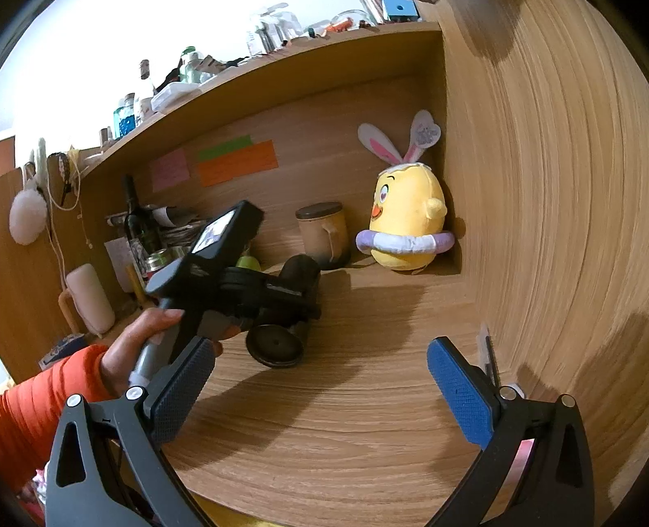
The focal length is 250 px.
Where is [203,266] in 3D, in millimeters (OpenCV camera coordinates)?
(-93, 2, 179)

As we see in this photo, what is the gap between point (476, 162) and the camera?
23.5 centimetres

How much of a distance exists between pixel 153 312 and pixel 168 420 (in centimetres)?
12.6

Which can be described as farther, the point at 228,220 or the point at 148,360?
the point at 228,220

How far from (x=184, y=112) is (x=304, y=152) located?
0.259 m

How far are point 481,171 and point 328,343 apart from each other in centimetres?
27.0

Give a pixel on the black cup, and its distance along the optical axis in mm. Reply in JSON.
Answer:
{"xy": [280, 344], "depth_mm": 256}

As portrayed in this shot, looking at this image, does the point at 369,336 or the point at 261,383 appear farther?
the point at 369,336

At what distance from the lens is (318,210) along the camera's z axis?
45.4cm

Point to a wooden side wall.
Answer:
(550,201)

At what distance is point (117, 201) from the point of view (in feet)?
1.675

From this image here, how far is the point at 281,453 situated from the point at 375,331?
181 mm

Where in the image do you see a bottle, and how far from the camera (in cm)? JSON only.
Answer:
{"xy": [136, 226], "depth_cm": 41.8}

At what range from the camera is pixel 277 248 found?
58.7 cm

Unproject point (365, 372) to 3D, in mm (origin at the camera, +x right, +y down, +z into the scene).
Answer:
(42, 111, 238)

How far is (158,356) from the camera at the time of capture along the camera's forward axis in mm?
149

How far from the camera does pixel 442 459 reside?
0.426 ft

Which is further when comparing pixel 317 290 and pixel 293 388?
pixel 317 290

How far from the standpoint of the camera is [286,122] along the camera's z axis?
463mm

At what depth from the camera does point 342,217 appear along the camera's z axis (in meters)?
0.469
